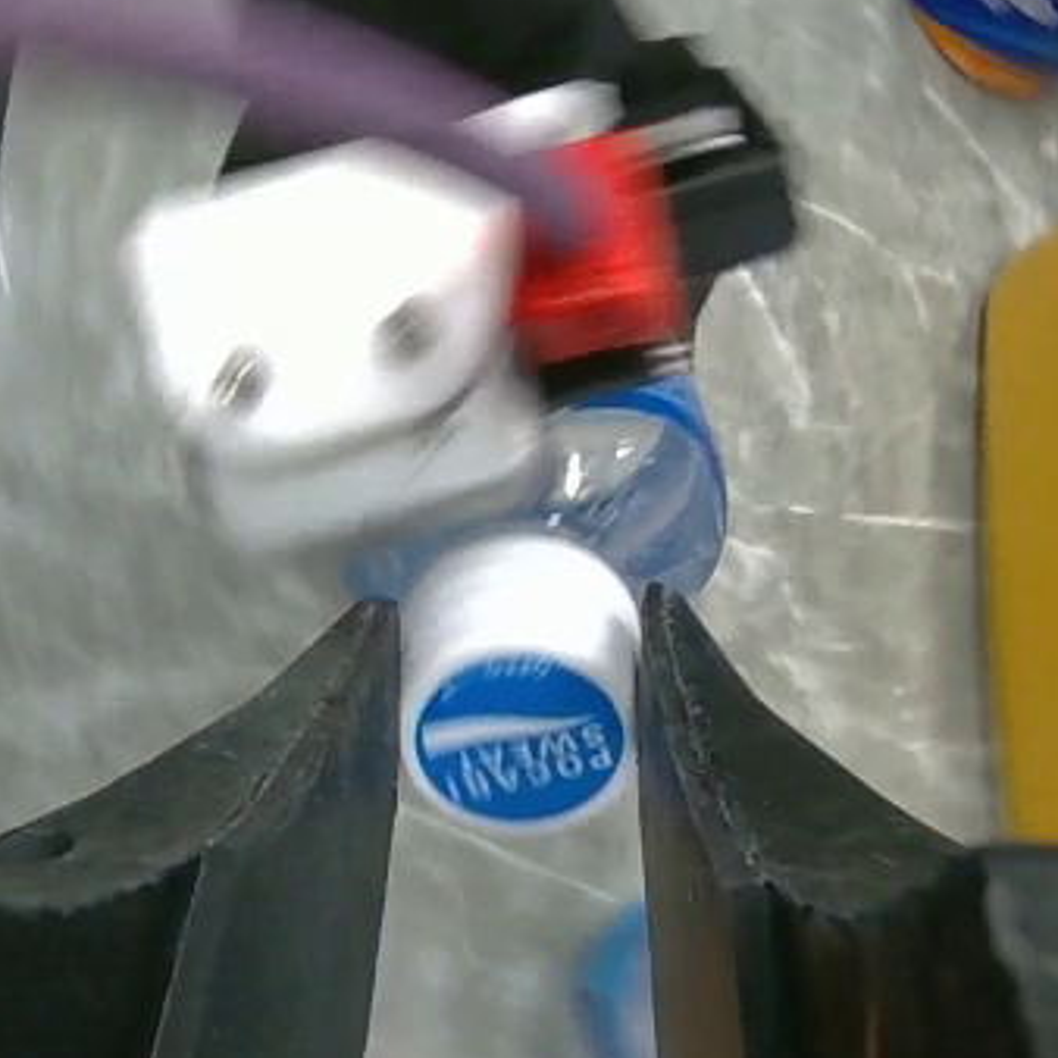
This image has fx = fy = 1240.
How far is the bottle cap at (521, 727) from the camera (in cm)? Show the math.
Actual span ≈ 3.5 cm
Edges: (521, 536), (521, 831)
Span in pixels = 831 - 536 = 295 px
Depth = focal length * actual span / span in pixels = 1240 * 3.5 / 295 = 14.7 cm
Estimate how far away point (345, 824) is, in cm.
10.0
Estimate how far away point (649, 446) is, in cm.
17.8
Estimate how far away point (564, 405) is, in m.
0.148
